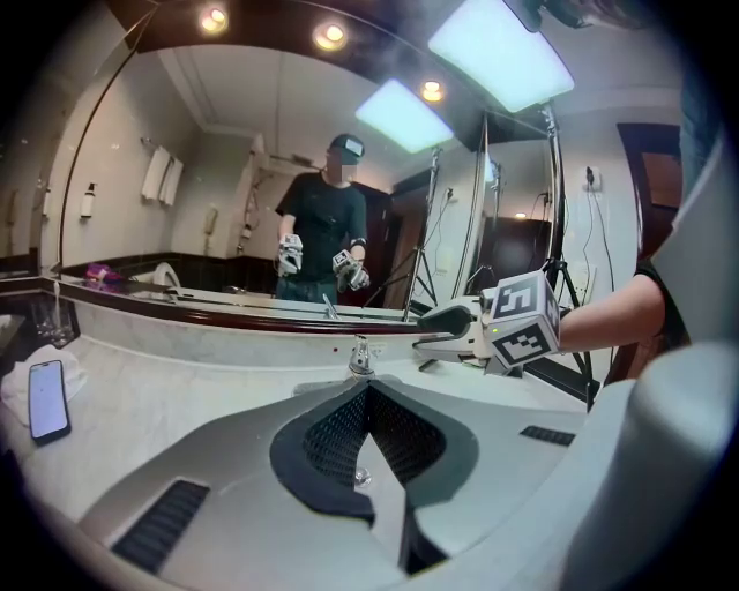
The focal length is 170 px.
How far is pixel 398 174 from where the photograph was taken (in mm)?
1713

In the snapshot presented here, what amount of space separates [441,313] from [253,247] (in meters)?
2.227

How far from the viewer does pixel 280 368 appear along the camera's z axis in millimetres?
372

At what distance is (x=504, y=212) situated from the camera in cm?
73.9

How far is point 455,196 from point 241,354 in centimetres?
129.3

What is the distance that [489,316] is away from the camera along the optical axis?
186 mm

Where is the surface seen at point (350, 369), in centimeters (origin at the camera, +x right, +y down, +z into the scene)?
(-3.3, 15.9, 34.1)

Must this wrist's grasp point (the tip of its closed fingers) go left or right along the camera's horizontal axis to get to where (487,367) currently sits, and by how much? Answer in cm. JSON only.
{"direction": "right", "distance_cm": 14.1}

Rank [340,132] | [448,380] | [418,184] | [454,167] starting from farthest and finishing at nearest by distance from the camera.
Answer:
[418,184]
[340,132]
[454,167]
[448,380]

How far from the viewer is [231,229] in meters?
1.335

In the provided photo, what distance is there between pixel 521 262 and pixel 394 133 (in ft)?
3.019

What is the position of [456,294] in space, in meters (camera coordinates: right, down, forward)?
(0.526, 0.011, 0.948)

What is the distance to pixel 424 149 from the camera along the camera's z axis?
77.7 cm

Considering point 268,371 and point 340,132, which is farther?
point 340,132

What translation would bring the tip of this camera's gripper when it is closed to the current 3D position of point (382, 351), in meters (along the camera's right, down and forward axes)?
(0.040, 0.119, 0.386)

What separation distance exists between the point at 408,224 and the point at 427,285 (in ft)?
4.400

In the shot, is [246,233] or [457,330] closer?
[457,330]

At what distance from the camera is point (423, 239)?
836mm

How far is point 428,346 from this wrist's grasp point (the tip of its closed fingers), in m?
0.159

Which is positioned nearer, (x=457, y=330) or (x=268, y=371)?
(x=457, y=330)

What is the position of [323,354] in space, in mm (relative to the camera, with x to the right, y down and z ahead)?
(-107, 156, 416)

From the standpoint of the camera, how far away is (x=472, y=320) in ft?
0.735

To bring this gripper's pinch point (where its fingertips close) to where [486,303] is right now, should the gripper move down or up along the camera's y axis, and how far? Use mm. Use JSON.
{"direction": "up", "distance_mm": 41}

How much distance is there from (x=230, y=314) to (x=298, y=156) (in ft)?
6.864

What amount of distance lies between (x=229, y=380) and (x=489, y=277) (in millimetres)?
1090

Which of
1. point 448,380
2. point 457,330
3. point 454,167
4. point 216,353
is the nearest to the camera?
point 457,330

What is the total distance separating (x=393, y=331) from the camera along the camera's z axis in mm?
490
